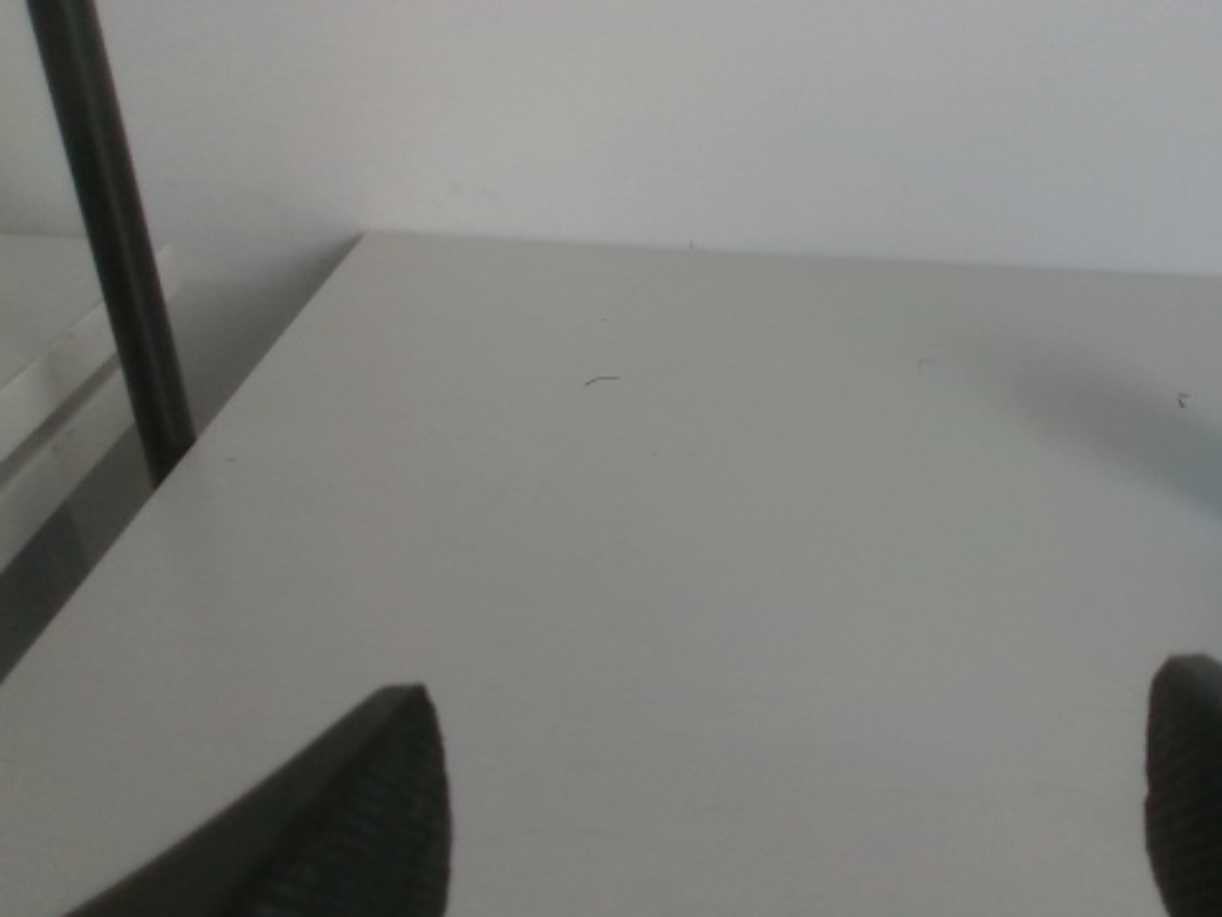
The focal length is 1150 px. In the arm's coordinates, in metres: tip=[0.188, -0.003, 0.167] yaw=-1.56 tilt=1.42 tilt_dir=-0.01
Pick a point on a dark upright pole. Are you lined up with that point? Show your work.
Dark upright pole: at (105, 230)
Spot straight below the gripper: below the picture
Error right in the picture ≈ -0.215 m
Error up in the picture ≈ 0.281 m
Picture right, in the arm's axes = (cos(yaw), sin(yaw)) = (cos(-1.56), sin(-1.56)) = (0.011, -1.000)
Picture up, in the arm's axes = (-sin(yaw), cos(yaw)) = (1.000, 0.011)
Move = error right * picture right + error up * picture up = -0.215 * (0.011, -1.000) + 0.281 * (1.000, 0.011) = (0.279, 0.218) m
New position = tip + move = (0.188, -0.003) + (0.279, 0.218) = (0.467, 0.215) m
Length of the move = sqrt(0.279^2 + 0.218^2) = 0.354 m
Lined up (within 0.02 m)? 0.354 >= 0.02, so no
